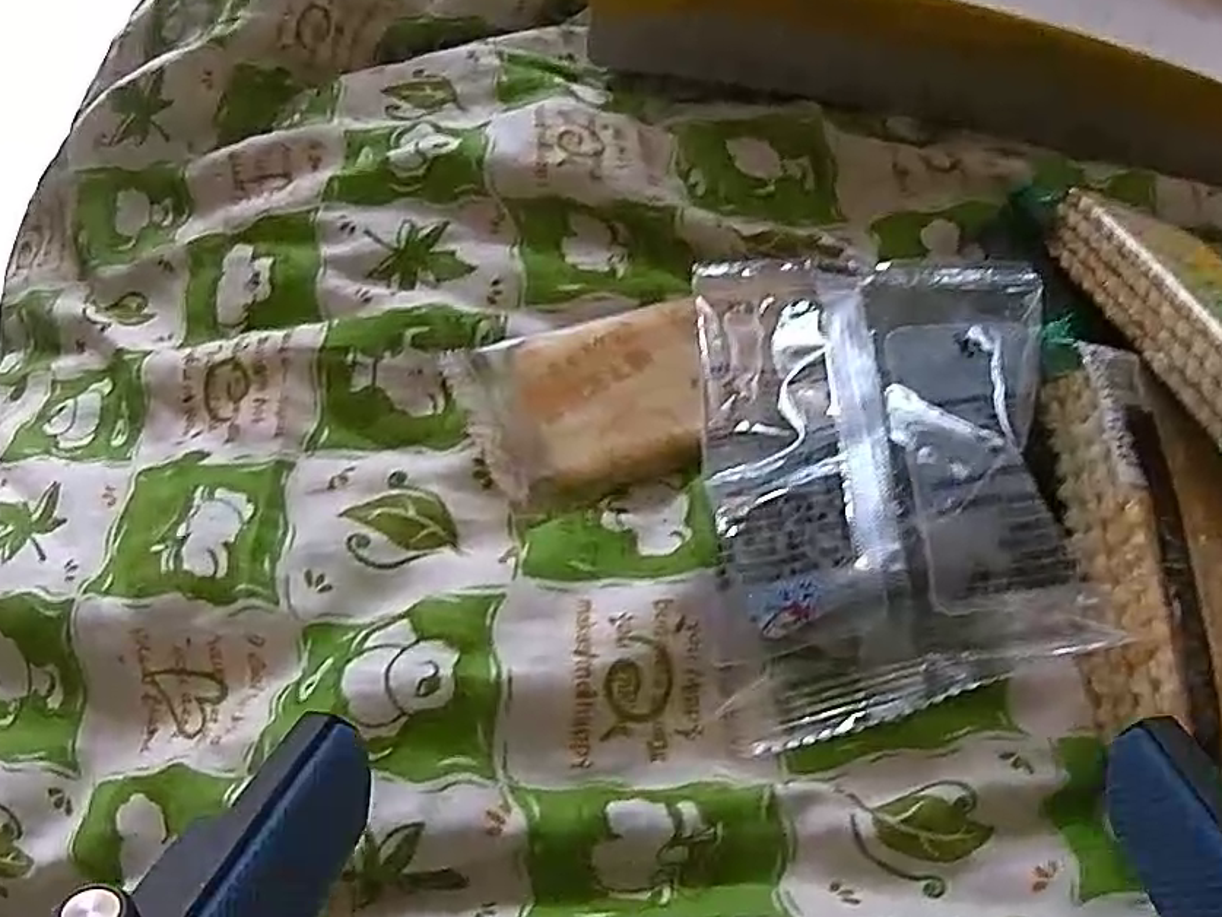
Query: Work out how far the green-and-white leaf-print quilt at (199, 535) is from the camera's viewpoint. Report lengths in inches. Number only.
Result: 6.2
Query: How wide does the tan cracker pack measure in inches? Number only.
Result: 2.0
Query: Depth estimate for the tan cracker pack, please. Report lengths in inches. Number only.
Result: 7.3
